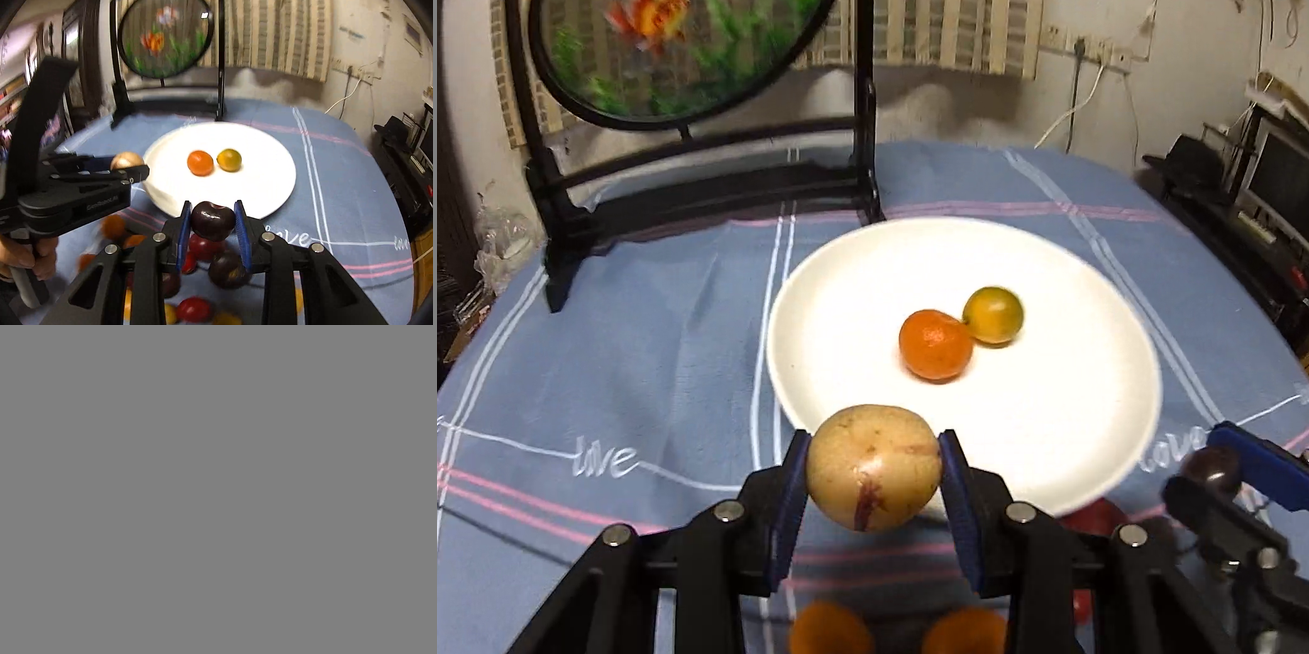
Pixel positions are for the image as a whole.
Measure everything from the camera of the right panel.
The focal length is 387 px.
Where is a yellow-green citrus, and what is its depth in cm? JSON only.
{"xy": [994, 313], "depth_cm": 23.6}
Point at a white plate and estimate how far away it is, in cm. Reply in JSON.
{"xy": [848, 293], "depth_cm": 28.0}
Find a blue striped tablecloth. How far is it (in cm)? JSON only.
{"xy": [623, 350], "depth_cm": 25.2}
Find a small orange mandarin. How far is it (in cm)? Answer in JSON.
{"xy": [935, 345], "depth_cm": 21.5}
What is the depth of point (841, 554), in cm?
16.8
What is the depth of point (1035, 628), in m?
0.05
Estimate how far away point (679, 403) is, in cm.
22.3
